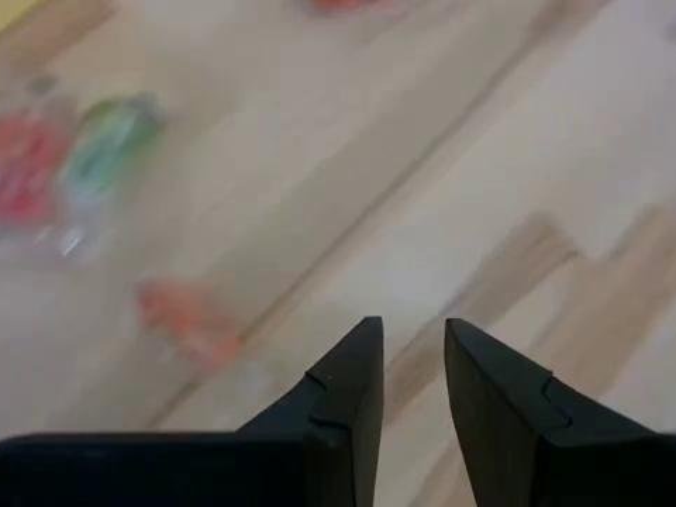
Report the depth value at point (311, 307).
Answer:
about 8.0 in
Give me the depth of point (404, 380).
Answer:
about 8.0 in
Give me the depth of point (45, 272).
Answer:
about 7.7 in
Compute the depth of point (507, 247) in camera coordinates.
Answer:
about 8.4 in
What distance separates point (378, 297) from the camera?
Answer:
about 8.1 in
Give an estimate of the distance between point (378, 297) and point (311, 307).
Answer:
about 1.2 in
